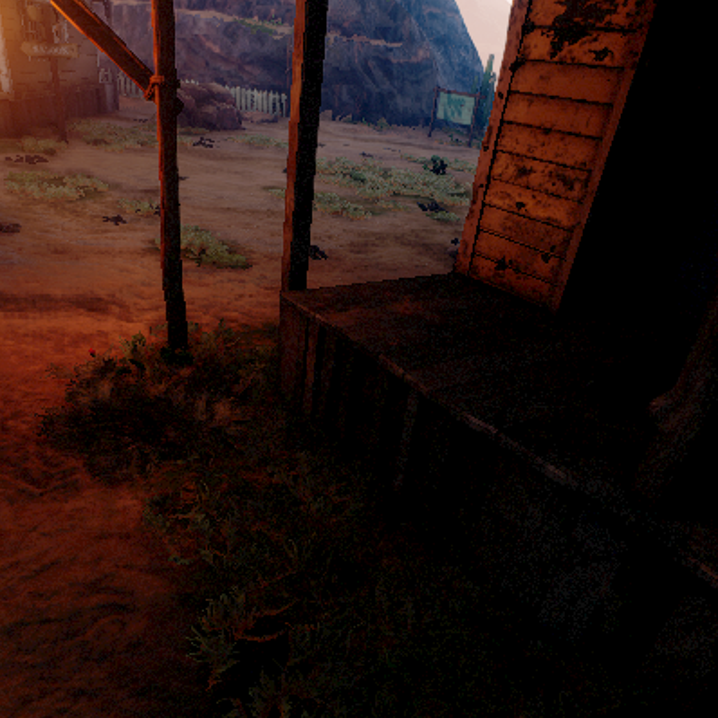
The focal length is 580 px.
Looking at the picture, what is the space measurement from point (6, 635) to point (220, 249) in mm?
6816

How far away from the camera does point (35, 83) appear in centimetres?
1598

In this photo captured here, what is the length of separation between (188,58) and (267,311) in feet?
91.8

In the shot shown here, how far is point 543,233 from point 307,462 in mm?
2687

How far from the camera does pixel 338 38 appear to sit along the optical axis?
107ft

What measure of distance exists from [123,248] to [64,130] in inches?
333

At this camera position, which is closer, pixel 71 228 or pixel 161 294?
pixel 161 294

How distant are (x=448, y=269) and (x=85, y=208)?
245 inches

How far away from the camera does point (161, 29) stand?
448cm

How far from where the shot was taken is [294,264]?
461cm

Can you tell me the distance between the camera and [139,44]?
30.3m

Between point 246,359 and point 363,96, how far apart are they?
97.3ft

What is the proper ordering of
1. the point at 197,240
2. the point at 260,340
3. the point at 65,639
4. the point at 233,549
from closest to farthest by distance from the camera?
the point at 65,639
the point at 233,549
the point at 260,340
the point at 197,240

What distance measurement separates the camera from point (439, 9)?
52.7 meters

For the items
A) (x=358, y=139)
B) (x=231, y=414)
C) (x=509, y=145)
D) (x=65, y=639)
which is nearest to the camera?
(x=65, y=639)

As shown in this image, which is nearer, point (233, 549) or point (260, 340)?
point (233, 549)

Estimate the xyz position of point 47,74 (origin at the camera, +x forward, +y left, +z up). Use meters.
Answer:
(16.86, 8.45, 7.53)

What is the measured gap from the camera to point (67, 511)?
3.45 meters

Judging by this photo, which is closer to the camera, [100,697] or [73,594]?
[100,697]

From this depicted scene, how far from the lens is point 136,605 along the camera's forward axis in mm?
2885

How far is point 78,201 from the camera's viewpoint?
1063 cm

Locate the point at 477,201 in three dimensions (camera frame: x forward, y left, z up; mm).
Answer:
(5408, -1045, 1358)

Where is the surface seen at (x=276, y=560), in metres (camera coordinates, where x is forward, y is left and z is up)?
(3.28, 0.49, -1.20)
